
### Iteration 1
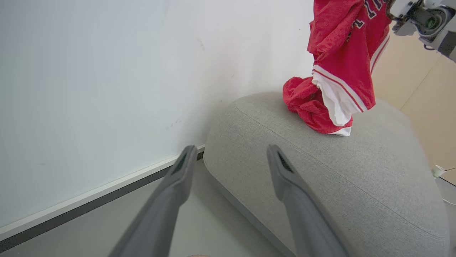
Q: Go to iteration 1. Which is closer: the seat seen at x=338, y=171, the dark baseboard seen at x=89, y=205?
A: seat

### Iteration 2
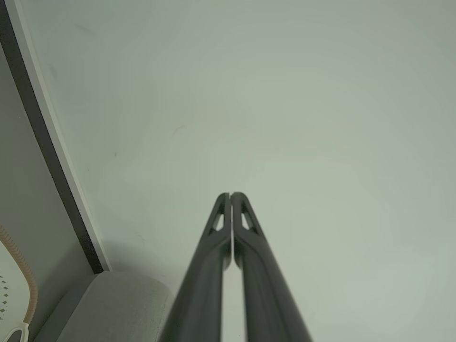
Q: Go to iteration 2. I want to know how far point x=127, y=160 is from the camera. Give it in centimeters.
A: 61.6
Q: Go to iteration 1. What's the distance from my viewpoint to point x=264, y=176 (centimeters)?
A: 39.5

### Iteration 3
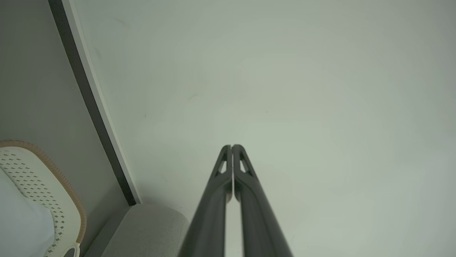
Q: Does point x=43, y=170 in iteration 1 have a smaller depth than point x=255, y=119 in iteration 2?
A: yes
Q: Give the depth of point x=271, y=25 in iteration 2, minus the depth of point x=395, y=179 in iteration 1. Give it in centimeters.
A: 15.7
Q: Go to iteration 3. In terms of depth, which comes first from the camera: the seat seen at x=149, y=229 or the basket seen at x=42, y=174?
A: basket
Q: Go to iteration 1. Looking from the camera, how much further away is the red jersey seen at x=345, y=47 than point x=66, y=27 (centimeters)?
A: 6.5
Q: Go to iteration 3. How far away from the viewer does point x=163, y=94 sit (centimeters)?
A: 57.1
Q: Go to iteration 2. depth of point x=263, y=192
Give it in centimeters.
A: 65.0
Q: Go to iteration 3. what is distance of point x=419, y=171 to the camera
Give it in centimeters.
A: 66.0
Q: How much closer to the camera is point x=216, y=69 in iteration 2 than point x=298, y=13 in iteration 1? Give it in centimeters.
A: 14.3
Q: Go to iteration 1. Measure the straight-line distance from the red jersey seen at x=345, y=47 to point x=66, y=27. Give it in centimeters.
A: 47.7
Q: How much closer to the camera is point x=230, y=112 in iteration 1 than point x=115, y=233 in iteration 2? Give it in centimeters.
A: 26.3
